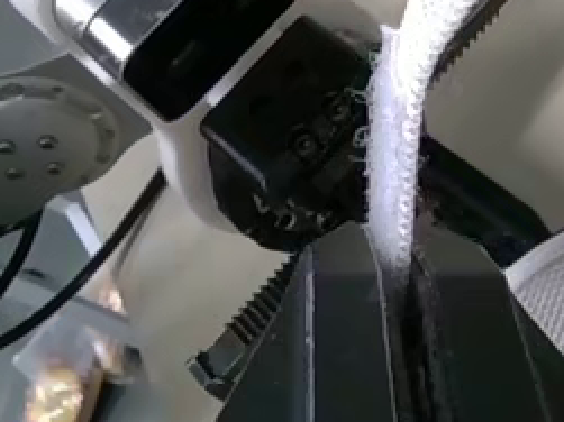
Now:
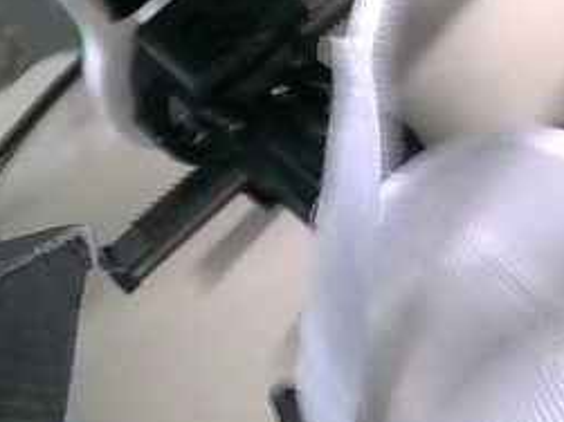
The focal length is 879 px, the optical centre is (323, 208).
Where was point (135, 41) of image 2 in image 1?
[204, 132]
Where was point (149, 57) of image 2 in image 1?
[219, 148]
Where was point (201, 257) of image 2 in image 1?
hidden
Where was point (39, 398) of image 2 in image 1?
on the gripper
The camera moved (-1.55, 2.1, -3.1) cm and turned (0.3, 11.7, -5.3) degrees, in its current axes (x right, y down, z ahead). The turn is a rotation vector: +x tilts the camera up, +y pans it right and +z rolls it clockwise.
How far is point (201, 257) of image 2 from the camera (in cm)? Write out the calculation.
In image 1: hidden, so can't triangulate
Depth by eye ≈ 26.9 cm
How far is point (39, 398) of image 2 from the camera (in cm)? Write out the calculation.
In image 1: it moves with the camera, so can't triangulate
Depth by eye ≈ 8.7 cm
